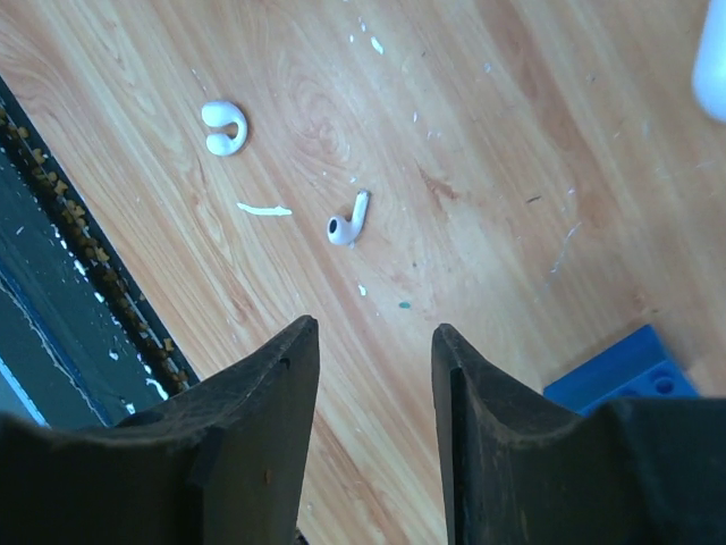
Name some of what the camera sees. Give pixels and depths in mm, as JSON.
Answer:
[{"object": "table", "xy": [507, 193], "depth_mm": 233}]

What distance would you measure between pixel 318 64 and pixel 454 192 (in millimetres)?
94

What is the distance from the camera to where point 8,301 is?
0.364 metres

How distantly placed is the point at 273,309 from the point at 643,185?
0.209 meters

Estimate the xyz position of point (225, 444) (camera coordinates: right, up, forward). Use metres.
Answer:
(-0.019, -0.024, 0.068)

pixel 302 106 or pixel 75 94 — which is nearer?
pixel 302 106

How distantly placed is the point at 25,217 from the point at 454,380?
0.352 metres

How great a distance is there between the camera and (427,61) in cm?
22.8

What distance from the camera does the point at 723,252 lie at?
209mm

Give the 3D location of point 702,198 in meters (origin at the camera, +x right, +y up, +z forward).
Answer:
(0.151, 0.033, 0.206)

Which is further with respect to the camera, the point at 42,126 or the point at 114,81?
the point at 42,126

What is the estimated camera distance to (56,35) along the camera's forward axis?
11.47 inches

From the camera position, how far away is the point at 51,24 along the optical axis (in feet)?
0.953

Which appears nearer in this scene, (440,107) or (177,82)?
(440,107)

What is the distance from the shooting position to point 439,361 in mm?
116

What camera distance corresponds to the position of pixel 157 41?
271mm

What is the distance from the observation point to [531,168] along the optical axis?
0.742 ft

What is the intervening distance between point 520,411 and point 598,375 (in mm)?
178
